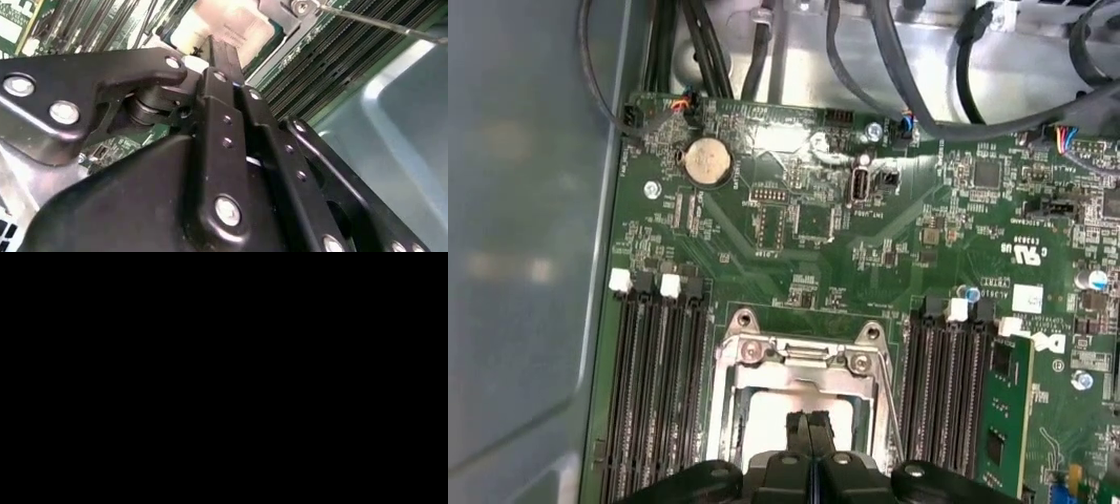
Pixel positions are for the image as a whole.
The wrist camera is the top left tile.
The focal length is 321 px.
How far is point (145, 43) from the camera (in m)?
0.173
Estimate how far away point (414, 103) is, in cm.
16.1
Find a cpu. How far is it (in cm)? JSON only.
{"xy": [241, 15], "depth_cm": 15.9}
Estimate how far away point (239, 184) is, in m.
0.071
